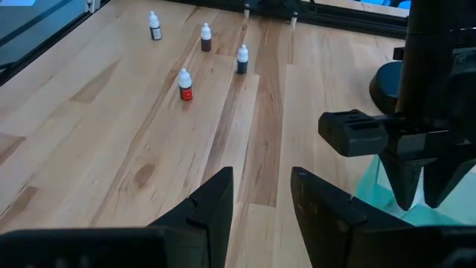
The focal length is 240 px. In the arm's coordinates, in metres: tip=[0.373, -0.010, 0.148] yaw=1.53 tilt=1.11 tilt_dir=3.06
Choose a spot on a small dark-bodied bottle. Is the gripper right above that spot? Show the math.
Small dark-bodied bottle: at (205, 29)
Spot straight below the gripper: below the picture
Offset right in the picture ~ -0.068 m
Offset up in the picture ~ 0.365 m
Picture right, in the arm's axes = (cos(yaw), sin(yaw)) = (cos(1.53), sin(1.53)) = (0.041, 0.999)
Picture up, in the arm's axes = (-sin(yaw), cos(yaw)) = (-0.999, 0.041)
Move = offset right * picture right + offset up * picture up = -0.068 * (0.041, 0.999) + 0.365 * (-0.999, 0.041) = (-0.367, -0.053) m
Target = tip + move = (0.373, -0.010) + (-0.367, -0.053) = (0.006, -0.063) m
Length of the move = sqrt((-0.367)**2 + (-0.053)**2) = 0.371 m
Lined up (within 0.02 m)? 0.371 >= 0.02, so no
